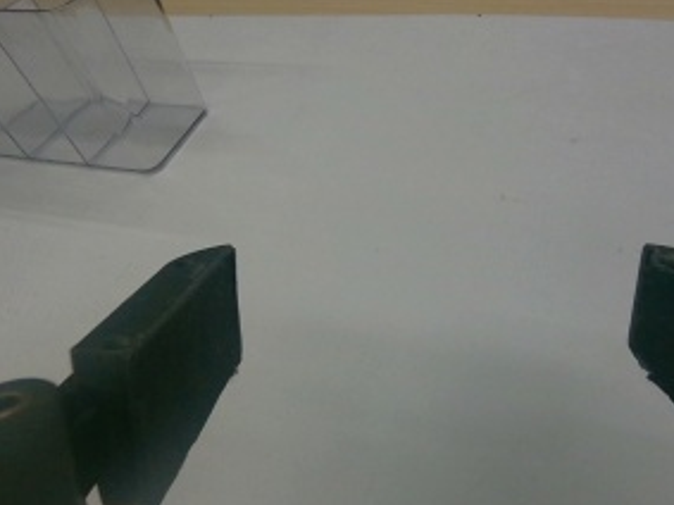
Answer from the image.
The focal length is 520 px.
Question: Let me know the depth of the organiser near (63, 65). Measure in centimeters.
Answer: 23.8 cm

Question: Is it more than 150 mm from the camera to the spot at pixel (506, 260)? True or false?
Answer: true

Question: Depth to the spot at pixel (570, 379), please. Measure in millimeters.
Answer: 165 mm

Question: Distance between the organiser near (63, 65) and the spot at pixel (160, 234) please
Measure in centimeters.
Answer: 8.5 cm

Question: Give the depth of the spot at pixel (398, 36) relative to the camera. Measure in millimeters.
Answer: 332 mm

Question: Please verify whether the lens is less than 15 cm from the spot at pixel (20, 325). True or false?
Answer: false

